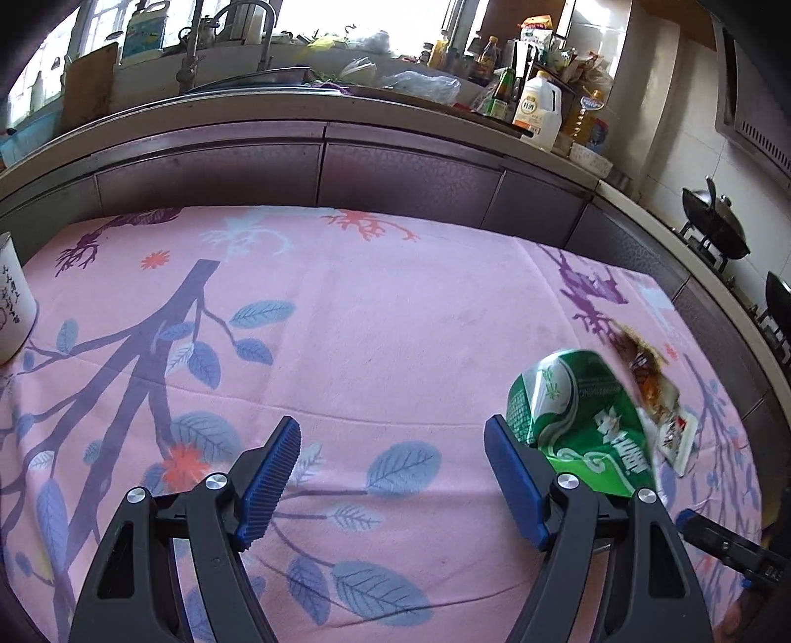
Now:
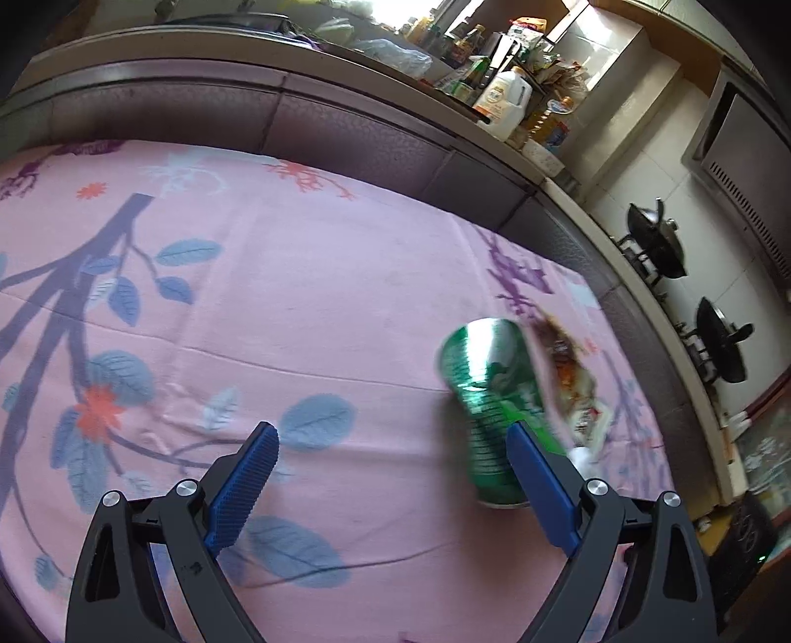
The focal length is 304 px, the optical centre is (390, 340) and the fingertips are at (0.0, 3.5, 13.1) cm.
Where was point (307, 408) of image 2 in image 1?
[394, 456]
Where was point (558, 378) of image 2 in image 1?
[641, 394]
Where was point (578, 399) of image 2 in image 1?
[663, 412]
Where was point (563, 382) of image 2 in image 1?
[647, 397]
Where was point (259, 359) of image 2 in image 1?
[343, 413]
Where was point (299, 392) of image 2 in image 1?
[384, 441]
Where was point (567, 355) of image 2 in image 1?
[648, 368]
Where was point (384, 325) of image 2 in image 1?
[463, 366]
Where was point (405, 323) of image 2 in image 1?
[483, 361]
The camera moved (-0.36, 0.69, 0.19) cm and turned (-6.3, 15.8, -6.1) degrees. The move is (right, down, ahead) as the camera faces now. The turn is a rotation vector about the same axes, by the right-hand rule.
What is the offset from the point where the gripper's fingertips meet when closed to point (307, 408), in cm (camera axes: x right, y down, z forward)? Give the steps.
Match in image 1: (394, 456)
Lens distortion: too large to triangulate
Depth by eye ≈ 14.2 cm
Right of the camera ≈ -4.1 cm
Down from the camera ≈ 3.3 cm
From the fingertips = (right, down, depth) − fingertips = (-4.1, 3.3, 14.2) − (0.0, 3.5, 13.1) = (-4.1, -0.2, 1.1) cm
Between the fingers? maybe
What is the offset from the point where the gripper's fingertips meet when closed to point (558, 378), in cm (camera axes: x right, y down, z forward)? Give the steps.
Match in image 1: (641, 394)
Lens distortion: too large to triangulate
Depth by eye ≈ 24.7 cm
Right of the camera ≈ 15.4 cm
Down from the camera ≈ 3.5 cm
From the fingertips = (right, down, depth) − fingertips = (15.4, 3.5, 24.7) − (0.0, 3.5, 13.1) = (15.4, 0.0, 11.6) cm
Between the fingers? no
